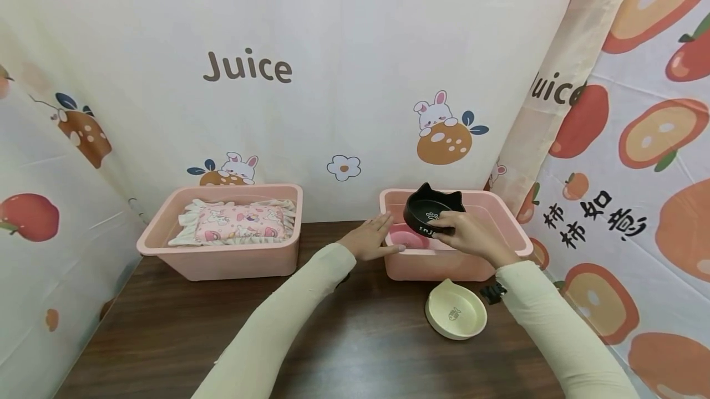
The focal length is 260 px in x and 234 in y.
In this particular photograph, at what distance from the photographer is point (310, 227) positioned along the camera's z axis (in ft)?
2.574

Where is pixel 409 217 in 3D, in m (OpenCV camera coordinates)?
(0.114, 0.041, 0.541)

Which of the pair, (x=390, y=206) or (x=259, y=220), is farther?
(x=390, y=206)

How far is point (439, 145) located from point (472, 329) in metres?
0.476

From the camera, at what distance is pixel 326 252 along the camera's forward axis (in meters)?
0.426

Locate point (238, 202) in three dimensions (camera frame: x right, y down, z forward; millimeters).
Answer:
(-317, 6, 702)

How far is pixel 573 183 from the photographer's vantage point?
0.498 m

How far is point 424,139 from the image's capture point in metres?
0.623

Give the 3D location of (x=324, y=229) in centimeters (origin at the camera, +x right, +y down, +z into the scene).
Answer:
(-9.3, 10.0, 79.3)

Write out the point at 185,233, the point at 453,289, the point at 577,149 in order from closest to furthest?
the point at 577,149, the point at 185,233, the point at 453,289

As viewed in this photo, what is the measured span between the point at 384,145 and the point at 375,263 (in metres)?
0.348

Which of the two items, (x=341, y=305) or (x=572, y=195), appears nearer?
(x=572, y=195)

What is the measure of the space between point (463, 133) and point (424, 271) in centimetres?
37.9

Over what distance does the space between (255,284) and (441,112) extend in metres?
0.654

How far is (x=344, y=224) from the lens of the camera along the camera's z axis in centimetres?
81.7

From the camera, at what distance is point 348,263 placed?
42.9cm

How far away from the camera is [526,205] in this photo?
2.071ft

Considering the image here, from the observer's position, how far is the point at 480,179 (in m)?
0.722

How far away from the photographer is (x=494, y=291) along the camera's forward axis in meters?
0.414

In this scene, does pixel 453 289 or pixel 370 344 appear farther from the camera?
pixel 453 289

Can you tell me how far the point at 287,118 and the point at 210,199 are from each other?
34.9cm

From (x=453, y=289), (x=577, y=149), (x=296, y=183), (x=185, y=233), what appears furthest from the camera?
(x=296, y=183)

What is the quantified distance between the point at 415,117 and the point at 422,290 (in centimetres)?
46.5
